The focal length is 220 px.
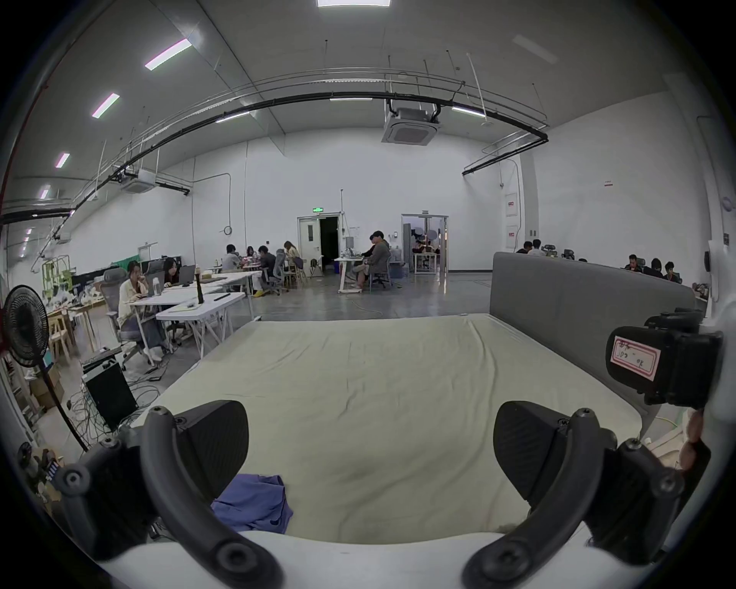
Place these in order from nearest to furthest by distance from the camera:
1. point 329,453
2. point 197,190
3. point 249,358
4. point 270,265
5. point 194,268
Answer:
point 329,453 → point 249,358 → point 194,268 → point 270,265 → point 197,190

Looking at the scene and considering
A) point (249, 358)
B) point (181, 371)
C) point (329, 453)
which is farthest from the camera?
point (181, 371)

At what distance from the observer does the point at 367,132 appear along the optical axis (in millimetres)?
6224

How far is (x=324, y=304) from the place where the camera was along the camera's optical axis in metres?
4.07

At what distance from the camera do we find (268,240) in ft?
22.59

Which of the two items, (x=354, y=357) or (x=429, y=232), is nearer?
(x=354, y=357)

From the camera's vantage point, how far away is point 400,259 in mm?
7042

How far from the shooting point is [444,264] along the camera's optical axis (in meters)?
7.47

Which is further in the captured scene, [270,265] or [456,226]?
[456,226]

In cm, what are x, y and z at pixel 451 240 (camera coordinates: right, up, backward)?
(297.4, 196.1, -727.8)

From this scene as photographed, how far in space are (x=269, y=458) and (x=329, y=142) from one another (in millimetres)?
8199

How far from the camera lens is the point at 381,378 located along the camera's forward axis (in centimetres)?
87.8

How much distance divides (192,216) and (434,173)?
9.32 metres

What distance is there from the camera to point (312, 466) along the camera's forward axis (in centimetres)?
45.6

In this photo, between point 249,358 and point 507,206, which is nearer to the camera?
point 249,358

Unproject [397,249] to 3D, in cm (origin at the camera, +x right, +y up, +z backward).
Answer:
(97.9, 154.0, -714.0)

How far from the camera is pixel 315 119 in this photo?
17.463ft

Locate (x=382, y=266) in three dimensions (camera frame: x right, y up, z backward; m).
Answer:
(0.297, 0.613, -4.600)

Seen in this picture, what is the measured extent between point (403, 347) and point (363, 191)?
6730mm

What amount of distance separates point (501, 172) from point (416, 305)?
7137 mm

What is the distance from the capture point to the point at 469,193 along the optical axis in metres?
6.87

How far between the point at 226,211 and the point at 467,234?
8866 millimetres

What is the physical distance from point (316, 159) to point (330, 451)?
7904 millimetres
